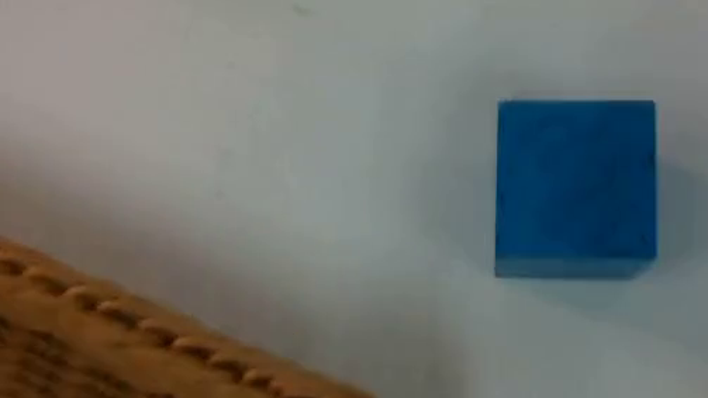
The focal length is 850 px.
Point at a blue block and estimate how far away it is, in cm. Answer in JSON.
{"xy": [577, 162], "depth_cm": 25.9}
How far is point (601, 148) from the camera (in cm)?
26.0
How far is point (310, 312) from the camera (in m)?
0.308
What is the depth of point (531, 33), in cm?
31.5
